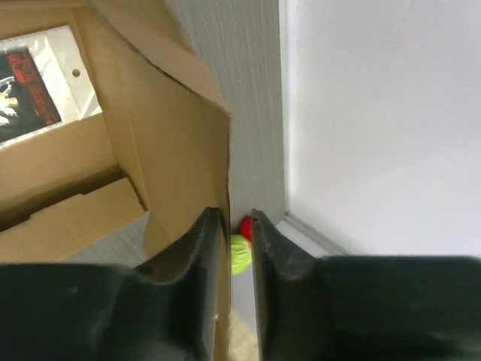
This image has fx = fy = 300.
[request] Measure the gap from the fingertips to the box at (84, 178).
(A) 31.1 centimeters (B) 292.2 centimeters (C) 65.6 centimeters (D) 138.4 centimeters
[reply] A
